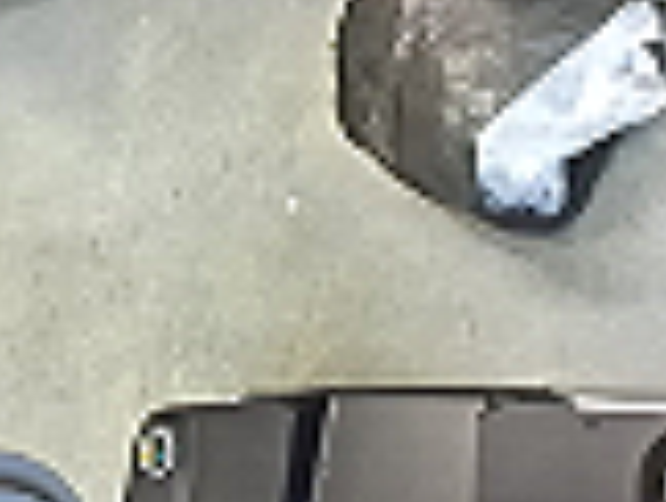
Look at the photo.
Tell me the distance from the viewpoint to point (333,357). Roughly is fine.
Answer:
The depth is 101 centimeters.
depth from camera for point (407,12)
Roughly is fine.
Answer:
Around 78 centimeters.
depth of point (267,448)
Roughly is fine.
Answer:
The depth is 71 centimeters.
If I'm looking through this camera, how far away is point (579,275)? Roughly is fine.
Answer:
About 84 centimeters.
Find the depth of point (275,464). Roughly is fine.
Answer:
About 70 centimeters.
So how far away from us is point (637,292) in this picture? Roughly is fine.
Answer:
Its depth is about 80 centimeters.
